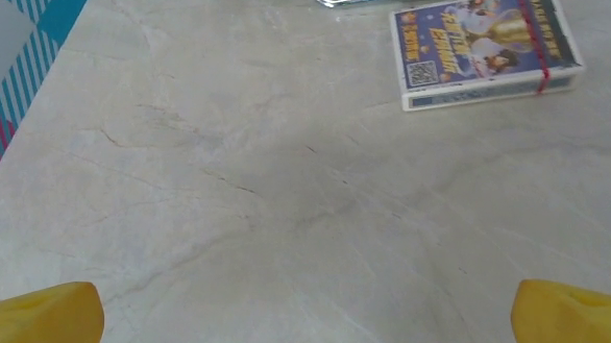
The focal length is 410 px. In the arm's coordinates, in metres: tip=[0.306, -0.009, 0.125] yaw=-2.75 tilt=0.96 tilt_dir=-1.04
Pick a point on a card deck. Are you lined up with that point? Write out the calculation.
Card deck: at (485, 45)
Going straight down, the gripper lands at: (351, 336)
Gap right in the image ≈ 0.082 m
Gap up in the image ≈ 0.136 m
Image right, in the arm's axes = (cos(yaw), sin(yaw)) = (cos(-2.75), sin(-2.75)) = (-0.924, -0.382)
Image up, in the arm's axes = (-sin(yaw), cos(yaw)) = (0.382, -0.924)
Move = gap right × image right + gap up × image up = 0.082 × (-0.924, -0.382) + 0.136 × (0.382, -0.924) = (-0.024, -0.157) m
New position = tip + move = (0.306, -0.009) + (-0.024, -0.157) = (0.282, -0.166) m
Length of the move = √((-0.024)² + (-0.157)²) = 0.159 m
Lined up (within 0.02 m)? 0.159 ≥ 0.02, so no
